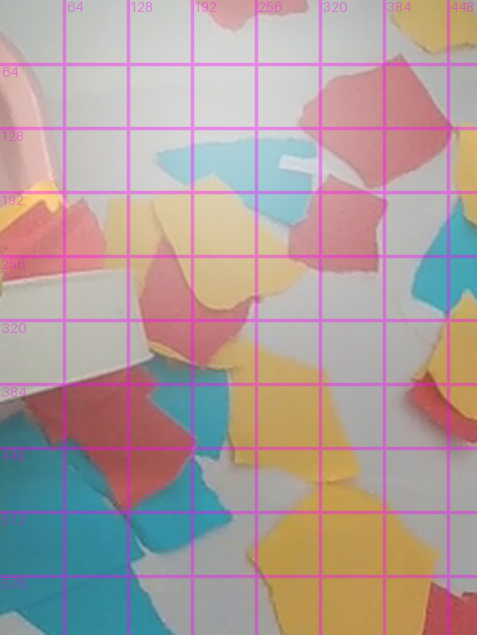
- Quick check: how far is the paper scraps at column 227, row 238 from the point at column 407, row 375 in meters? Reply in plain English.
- Straight line: 0.086m.
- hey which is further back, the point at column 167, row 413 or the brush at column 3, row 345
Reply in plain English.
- Looks like the point at column 167, row 413.
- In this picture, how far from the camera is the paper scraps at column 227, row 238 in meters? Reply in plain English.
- I'd say 0.319m.
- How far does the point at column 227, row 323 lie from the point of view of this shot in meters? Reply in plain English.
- The camera is 0.305m from the point at column 227, row 323.
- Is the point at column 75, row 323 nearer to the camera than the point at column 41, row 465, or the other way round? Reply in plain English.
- Looks like the point at column 75, row 323.
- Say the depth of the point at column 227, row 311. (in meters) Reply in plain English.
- 0.307m or so.
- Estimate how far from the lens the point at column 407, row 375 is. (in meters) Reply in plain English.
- Around 0.322m.
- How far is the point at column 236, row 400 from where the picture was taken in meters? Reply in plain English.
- Roughly 0.295m.
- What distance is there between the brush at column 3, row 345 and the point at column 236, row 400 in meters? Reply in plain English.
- roughly 0.141m
